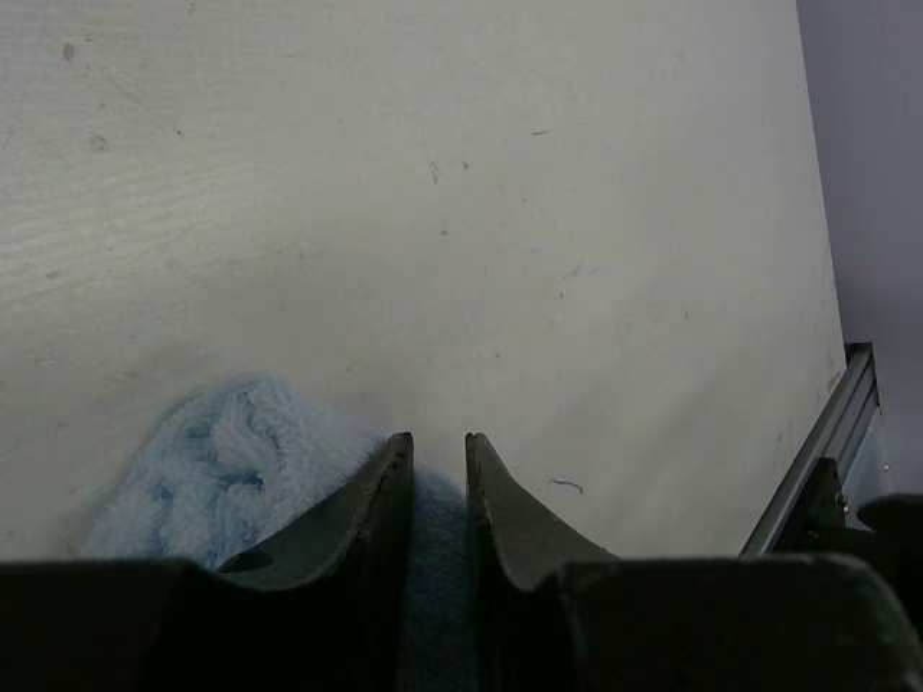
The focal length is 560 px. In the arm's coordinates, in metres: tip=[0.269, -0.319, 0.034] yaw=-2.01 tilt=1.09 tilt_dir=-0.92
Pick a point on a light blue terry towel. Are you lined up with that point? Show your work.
Light blue terry towel: at (251, 453)
Spot straight below the gripper: (380, 435)
Offset right in the image ≈ -0.044 m
Offset up in the image ≈ -0.001 m
Image right, in the arm's axes = (cos(yaw), sin(yaw)) = (cos(-2.01), sin(-2.01)) = (-0.425, -0.905)
Image up, in the arm's axes = (-sin(yaw), cos(yaw)) = (0.905, -0.425)
Move = offset right × image right + offset up × image up = -0.044 × (-0.425, -0.905) + (-0.001) × (0.905, -0.425) = (0.018, 0.040) m
Goal = tip + move = (0.269, -0.319) + (0.018, 0.040) = (0.287, -0.279) m
Length of the move = √(0.018² + 0.040²) = 0.044 m
Lined up (within 0.02 m)? 0.044 ≥ 0.02, so no
